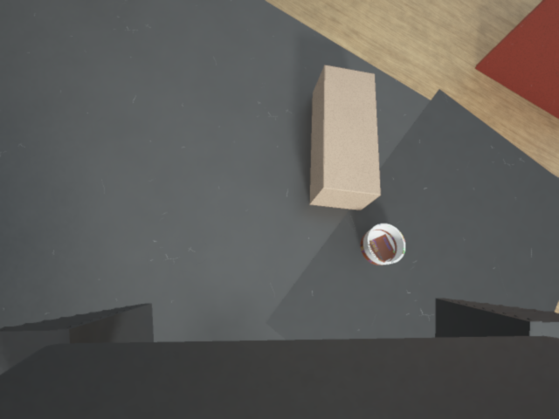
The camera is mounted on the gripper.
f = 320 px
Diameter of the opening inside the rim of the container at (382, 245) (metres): 0.04 m
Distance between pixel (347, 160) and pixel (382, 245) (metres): 0.11 m
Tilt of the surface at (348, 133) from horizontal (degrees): 0°
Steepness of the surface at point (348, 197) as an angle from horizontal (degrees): 90°
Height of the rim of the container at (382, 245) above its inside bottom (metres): 0.02 m
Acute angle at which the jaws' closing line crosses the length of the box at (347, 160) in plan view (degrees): 86°
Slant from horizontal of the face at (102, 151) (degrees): 0°
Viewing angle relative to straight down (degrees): 21°
